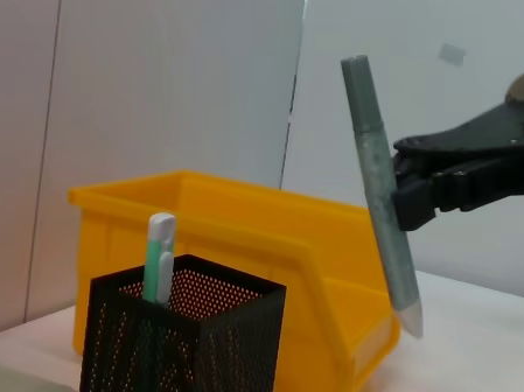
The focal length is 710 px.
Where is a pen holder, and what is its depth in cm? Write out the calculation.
Pixel: (176, 328)
Opposite edges: (88, 323), (281, 323)
Apparent span = 281 - 88 = 193 px
True span ≈ 9.6 cm
Distance from the camera = focal length · true span / apparent span = 710 · 9.6 / 193 = 35.3 cm
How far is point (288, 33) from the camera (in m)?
0.871
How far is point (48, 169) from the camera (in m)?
0.551
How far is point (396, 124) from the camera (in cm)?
86.3
